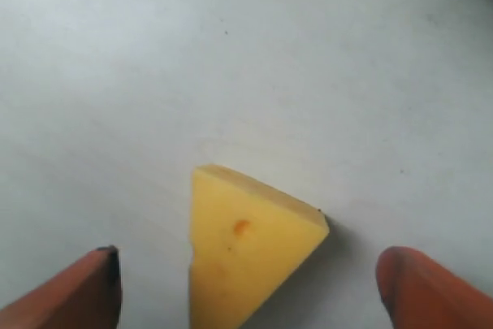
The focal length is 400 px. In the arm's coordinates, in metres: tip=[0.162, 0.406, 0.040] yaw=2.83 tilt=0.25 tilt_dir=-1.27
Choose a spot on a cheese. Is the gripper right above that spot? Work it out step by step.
Cheese: pixel (236, 283)
Spot straight below the gripper: (263, 255)
Gap right in the image ≈ -0.009 m
Gap up in the image ≈ -0.011 m
Image right, in the arm's axes = (cos(yaw), sin(yaw)) = (cos(2.83), sin(2.83)) = (-0.952, 0.307)
Image up, in the arm's axes = (-sin(yaw), cos(yaw)) = (-0.307, -0.952)
Move = gap right × image right + gap up × image up = -0.009 × (-0.952, 0.307) + (-0.011) × (-0.307, -0.952) = (0.012, 0.008) m
New position = tip + move = (0.162, 0.406) + (0.012, 0.008) = (0.174, 0.414) m
Length of the move = √(0.012² + 0.008²) = 0.014 m
Lined up (within 0.02 m)? 0.014 < 0.02, so yes
